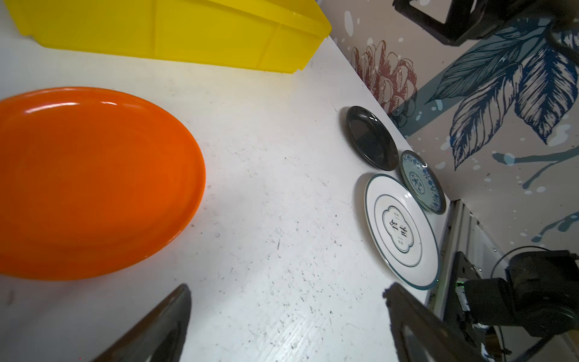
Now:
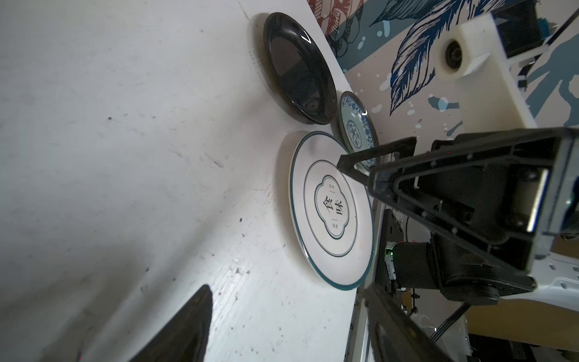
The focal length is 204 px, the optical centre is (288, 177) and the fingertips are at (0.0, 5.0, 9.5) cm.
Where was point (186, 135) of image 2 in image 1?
[310, 168]
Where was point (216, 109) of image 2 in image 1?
[322, 157]
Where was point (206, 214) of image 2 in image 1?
[319, 207]
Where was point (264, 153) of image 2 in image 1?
[347, 183]
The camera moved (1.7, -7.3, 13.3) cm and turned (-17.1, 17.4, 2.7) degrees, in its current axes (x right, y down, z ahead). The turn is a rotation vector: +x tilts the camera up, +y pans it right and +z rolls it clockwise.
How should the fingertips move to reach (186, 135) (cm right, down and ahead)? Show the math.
In image 1: (310, 168)
Lens distortion: small
Corrected for the turn = (310, 168) rotated by (17.1, -17.4, -2.7) degrees = (244, 104)
Shift in x = 244 - 186 = 58 px
Pixels from centre = 244 - 288 = -44 px
Depth = (focal length * move right - pixels from centre * move ahead) / shift = (204 * 1.7 - (-44) * 13.3) / 58 = (346.8 - (-585.2)) / 58 = 932 / 58 = 16.1 cm
Right of the camera: about -8.1 cm
Down from the camera: about -3.1 cm
From the fingertips = (right, down, depth) - fingertips = (-8.1, -3.1, 16.1) - (0.0, 5.0, 9.5) = (-8.1, -8.1, 6.6) cm
Would closing now pinch that exact spot? no
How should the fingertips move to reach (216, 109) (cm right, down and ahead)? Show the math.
In image 1: (322, 157)
Lens distortion: small
Corrected for the turn = (322, 157) rotated by (17.1, -17.4, -2.7) degrees = (257, 91)
Shift in x = 257 - 216 = 41 px
Pixels from centre = 257 - 288 = -31 px
Depth = (focal length * move right - pixels from centre * move ahead) / shift = (204 * 1.7 - (-31) * 13.3) / 41 = (346.8 - (-412.3)) / 41 = 759.1 / 41 = 18.5 cm
Right of the camera: about -6.6 cm
Down from the camera: about -5.7 cm
From the fingertips = (right, down, depth) - fingertips = (-6.6, -5.7, 18.5) - (0.0, 5.0, 9.5) = (-6.6, -10.7, 9.0) cm
Would closing now pinch that exact spot? no
